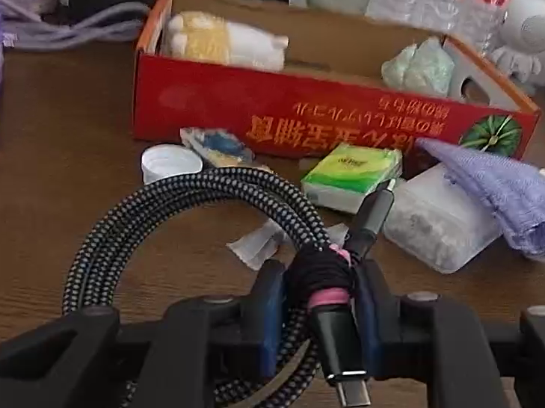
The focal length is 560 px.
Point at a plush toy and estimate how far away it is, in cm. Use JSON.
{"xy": [220, 36], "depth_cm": 50.9}
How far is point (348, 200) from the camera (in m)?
0.36
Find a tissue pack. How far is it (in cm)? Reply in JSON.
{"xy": [350, 168], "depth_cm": 38.6}
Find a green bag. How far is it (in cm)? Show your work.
Pixel: (422, 66)
Opposite edges: (391, 59), (454, 70)
Apparent size = sqrt((454 - 391)^2 + (70 - 59)^2) = 64 px
Actual size: about 6.9 cm
Distance from the camera = focal length * actual size / apparent size = 560 * 6.9 / 64 = 60.4 cm
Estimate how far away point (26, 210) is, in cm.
30.3
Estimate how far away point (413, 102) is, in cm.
42.2
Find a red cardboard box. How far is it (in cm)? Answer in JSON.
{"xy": [324, 114], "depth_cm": 41.7}
